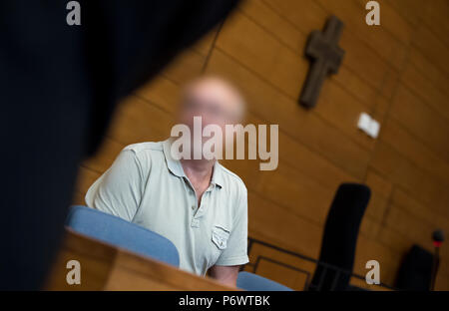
From where the picture was taken, the dark wooden desk is about 194 cm away.
The width across the man seen at <186, 188> works out to 55 cm.
The distance separating the dark wooden desk seen at <119, 269> and the man seen at <186, 188> is roughly 75 cm.
